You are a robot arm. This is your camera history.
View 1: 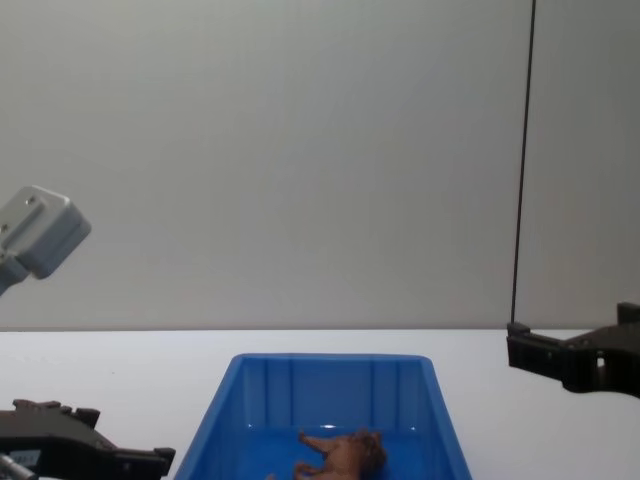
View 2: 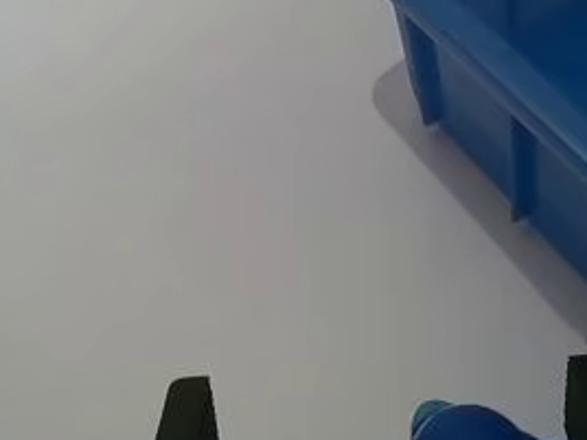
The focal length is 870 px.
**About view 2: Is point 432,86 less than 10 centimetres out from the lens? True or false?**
False

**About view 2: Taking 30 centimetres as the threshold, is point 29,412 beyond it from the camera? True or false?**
False

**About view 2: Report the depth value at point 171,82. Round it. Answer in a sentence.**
Point 171,82 appears at a camera distance of 31 centimetres.

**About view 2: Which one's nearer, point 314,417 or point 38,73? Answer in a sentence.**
Out of point 314,417 and point 38,73, closest to the camera is point 314,417.

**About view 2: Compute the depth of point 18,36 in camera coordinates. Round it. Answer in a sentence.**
From where the picture was taken, point 18,36 is about 34 centimetres away.

